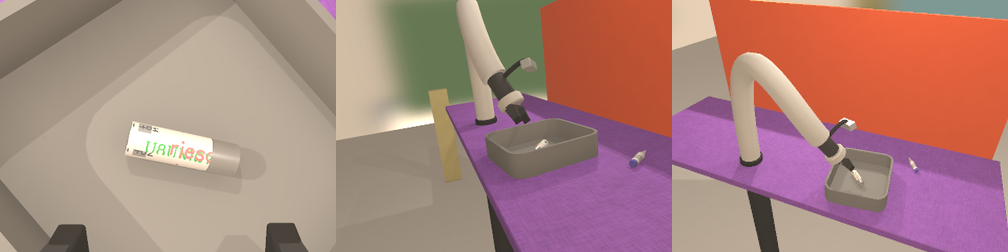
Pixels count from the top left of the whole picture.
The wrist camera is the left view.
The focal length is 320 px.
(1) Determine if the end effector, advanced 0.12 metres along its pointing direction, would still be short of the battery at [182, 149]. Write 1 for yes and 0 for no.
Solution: 0
